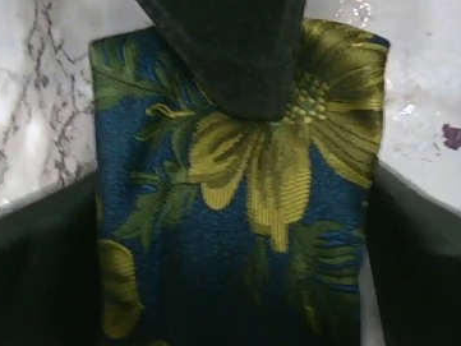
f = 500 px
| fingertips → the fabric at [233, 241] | 5.5 centimeters. |
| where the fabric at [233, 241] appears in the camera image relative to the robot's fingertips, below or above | Below. |
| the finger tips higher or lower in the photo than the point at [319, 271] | Higher. |
